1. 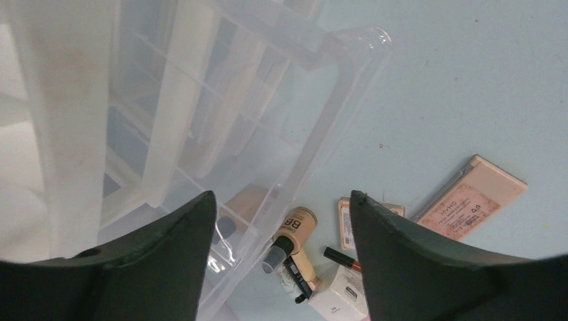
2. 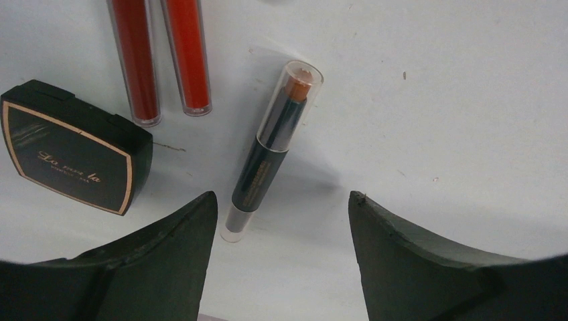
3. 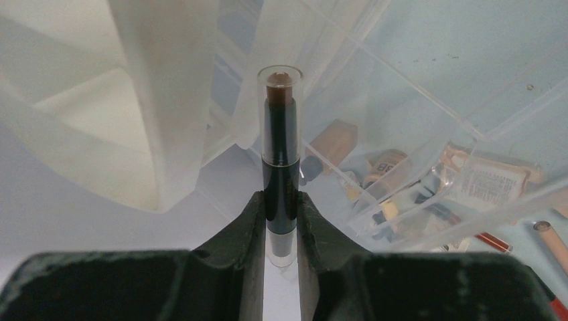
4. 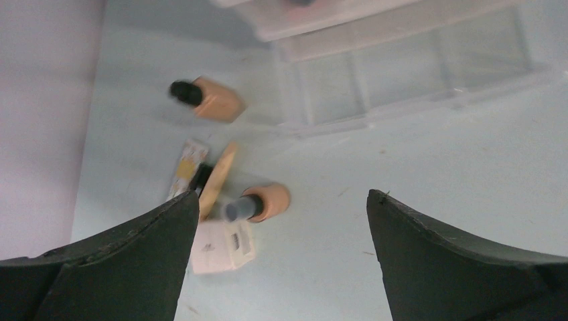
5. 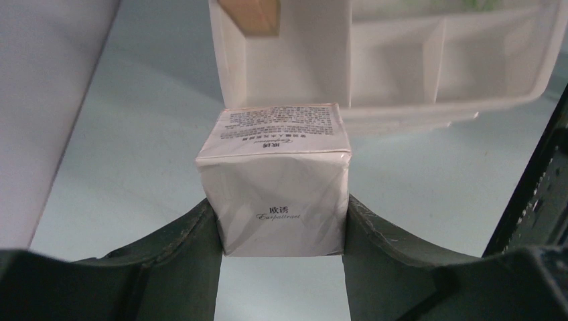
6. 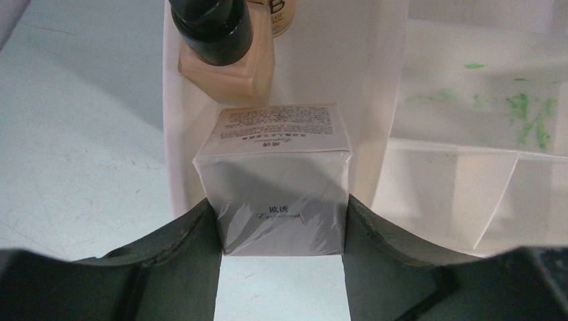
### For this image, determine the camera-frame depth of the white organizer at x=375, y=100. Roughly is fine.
15 cm or so.

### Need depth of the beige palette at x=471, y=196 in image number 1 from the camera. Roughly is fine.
Roughly 25 cm from the viewpoint.

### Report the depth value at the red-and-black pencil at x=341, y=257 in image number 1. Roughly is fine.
37 cm.

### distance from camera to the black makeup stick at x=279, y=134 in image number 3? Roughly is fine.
Roughly 11 cm from the viewpoint.

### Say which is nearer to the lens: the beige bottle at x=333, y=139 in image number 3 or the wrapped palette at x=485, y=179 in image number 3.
The wrapped palette, by the look of it.

